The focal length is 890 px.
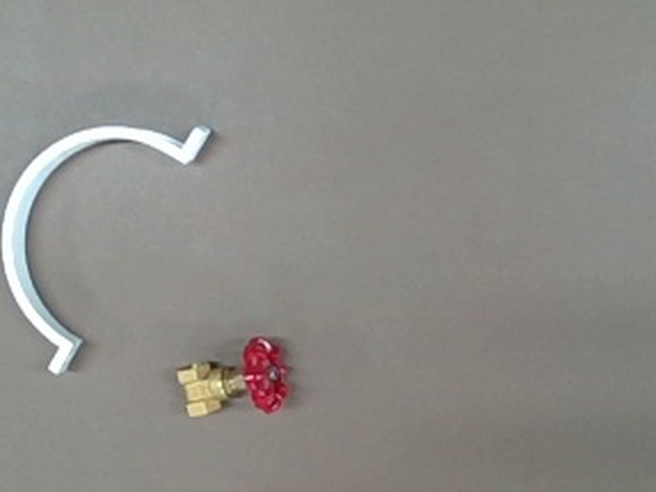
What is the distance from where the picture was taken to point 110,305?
2.076 feet

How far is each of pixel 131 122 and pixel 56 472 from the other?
0.261 m

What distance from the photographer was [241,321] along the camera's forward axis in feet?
2.070

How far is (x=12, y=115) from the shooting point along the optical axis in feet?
2.063

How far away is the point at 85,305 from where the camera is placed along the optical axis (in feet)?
2.078

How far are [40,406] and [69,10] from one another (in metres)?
0.281

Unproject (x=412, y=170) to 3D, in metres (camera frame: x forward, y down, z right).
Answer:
(0.623, -0.052, 0.059)

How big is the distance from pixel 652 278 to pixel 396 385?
19.5 centimetres

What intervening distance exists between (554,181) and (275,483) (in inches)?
11.51

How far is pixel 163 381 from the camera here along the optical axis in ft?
2.082

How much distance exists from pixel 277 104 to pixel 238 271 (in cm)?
11.9

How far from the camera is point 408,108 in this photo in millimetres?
621

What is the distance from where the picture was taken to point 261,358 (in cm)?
59.0

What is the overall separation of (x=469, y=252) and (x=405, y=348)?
0.267 ft

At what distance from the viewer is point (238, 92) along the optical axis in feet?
2.045

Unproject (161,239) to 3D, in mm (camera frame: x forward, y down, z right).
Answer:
(630, -4, -118)

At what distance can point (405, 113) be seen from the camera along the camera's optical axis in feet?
2.037

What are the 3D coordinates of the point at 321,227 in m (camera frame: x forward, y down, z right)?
(0.626, -0.012, -0.005)
